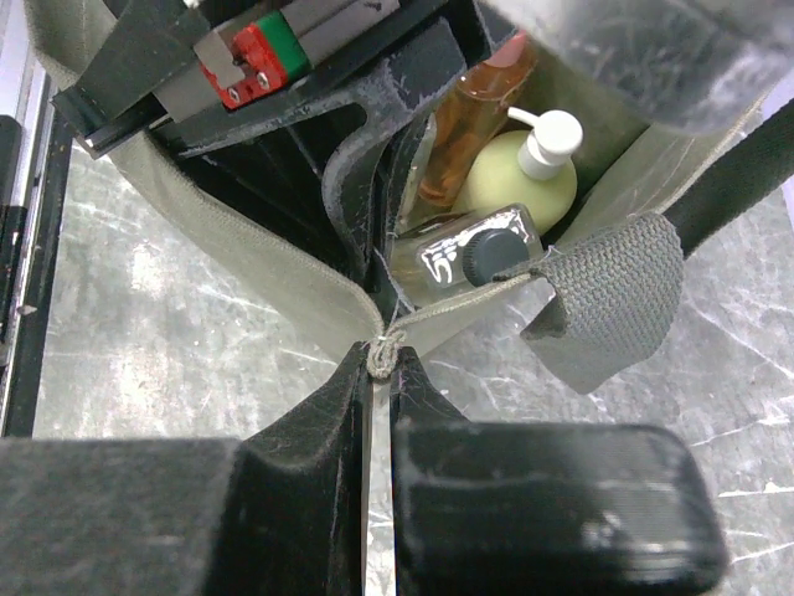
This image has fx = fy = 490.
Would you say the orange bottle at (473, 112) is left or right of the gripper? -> right
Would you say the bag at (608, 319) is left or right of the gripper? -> right
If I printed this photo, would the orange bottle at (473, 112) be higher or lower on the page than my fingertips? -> higher
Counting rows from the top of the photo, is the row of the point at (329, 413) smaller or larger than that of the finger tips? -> larger
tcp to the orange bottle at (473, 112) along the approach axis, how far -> about 0.215 m
